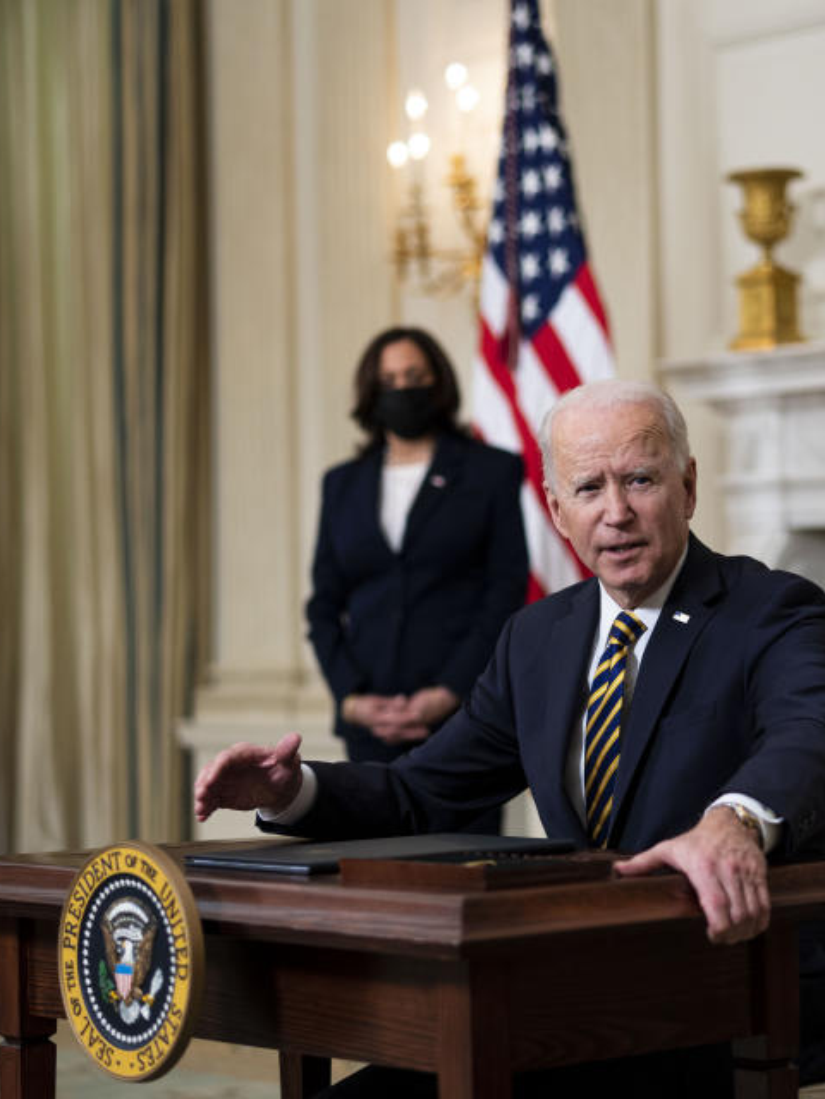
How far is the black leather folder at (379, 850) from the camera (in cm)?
205.9
